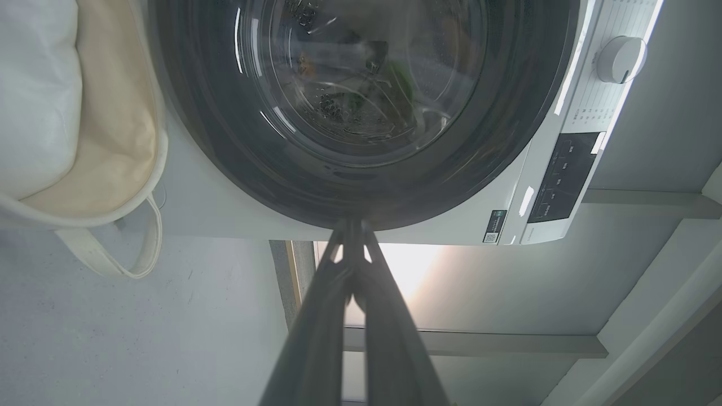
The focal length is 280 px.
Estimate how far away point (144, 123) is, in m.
0.37
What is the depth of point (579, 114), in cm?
36.1
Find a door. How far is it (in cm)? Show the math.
Pixel: (507, 112)
Edges: (179, 115), (545, 115)
Span in the image = 545 - 179 = 366 px
Physical span ≈ 47.1 cm
Depth = focal length * physical span / span in the image = 280 * 47.1 / 366 = 36.0 cm
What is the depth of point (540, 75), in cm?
32.4
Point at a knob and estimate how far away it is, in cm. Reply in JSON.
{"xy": [620, 60], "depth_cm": 31.8}
